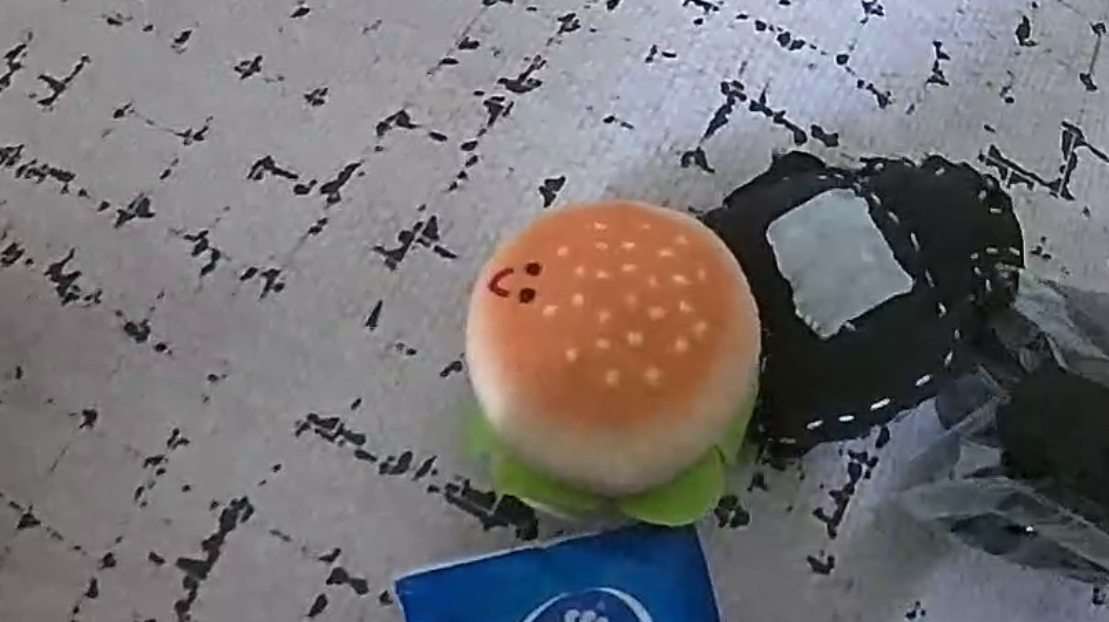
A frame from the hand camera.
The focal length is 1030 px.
1. How about the plush hamburger at (614, 317), does it exceed 2 centimeters across?
yes
2. Find the distance between the plush hamburger at (614, 317) and the orange-and-green plush at (676, 503).
about 3.2 centimeters
